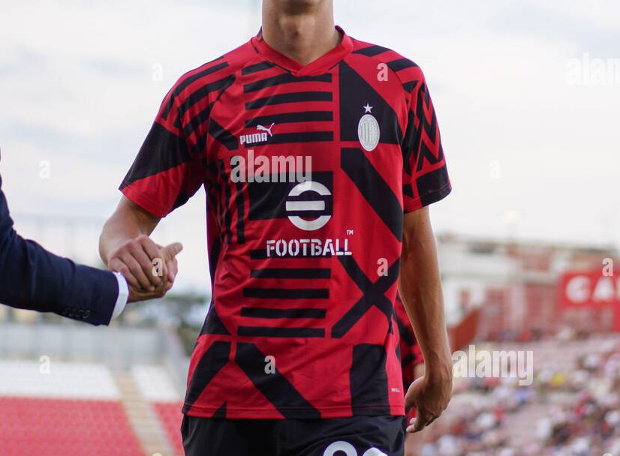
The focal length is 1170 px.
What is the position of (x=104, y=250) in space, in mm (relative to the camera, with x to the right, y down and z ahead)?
(-612, 66, 3478)

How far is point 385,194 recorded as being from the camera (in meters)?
3.46

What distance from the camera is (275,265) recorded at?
332 centimetres

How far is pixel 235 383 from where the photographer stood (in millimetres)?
3336

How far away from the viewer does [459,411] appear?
2881 centimetres

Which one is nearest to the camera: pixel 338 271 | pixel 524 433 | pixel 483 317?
pixel 338 271

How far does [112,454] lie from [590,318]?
13203mm

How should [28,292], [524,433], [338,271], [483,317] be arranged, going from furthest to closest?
1. [483,317]
2. [524,433]
3. [338,271]
4. [28,292]

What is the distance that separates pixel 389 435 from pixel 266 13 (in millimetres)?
1349

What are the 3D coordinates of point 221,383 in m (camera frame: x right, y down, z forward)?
(-0.25, 0.45, 3.36)

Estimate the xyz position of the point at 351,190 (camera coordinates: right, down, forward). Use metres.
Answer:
(0.12, -0.11, 3.41)

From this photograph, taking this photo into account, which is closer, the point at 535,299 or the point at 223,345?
the point at 223,345

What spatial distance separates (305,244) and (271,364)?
1.16 feet

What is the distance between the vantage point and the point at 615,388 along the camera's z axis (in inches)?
1040

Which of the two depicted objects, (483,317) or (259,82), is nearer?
(259,82)

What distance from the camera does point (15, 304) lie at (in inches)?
109

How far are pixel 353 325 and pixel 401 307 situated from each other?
1.70m

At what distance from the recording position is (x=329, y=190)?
3.39 m

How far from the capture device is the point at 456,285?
118ft

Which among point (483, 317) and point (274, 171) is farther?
point (483, 317)

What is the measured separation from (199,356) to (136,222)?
0.51m

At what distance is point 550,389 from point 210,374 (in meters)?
26.1

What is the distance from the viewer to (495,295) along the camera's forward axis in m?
32.5
